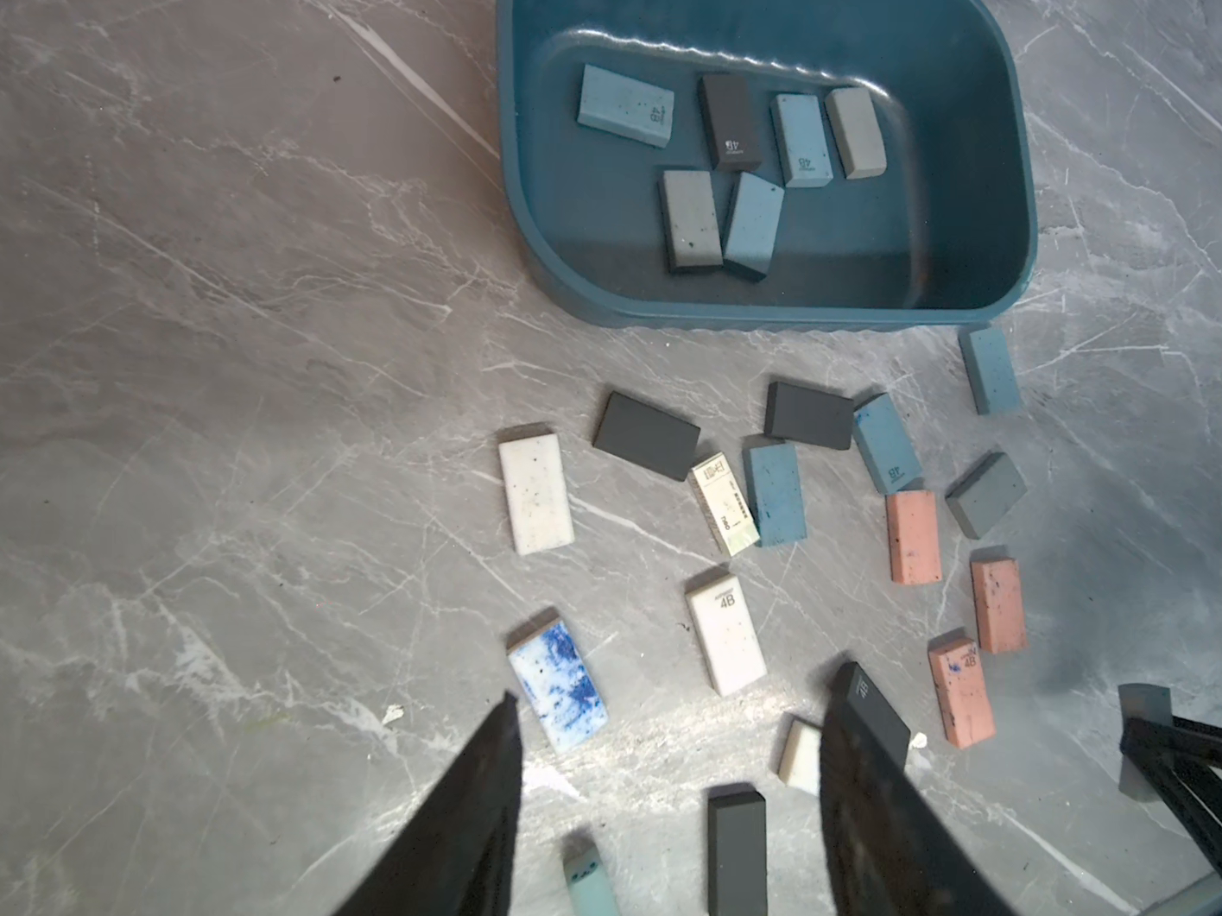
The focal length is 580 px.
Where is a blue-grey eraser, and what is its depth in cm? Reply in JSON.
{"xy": [881, 432], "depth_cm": 30.0}
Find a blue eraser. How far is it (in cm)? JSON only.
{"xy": [622, 104], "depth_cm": 27.4}
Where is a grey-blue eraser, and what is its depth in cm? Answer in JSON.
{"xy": [772, 461], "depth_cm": 27.8}
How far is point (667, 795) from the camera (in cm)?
25.3
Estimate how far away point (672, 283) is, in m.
0.28
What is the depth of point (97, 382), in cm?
20.9
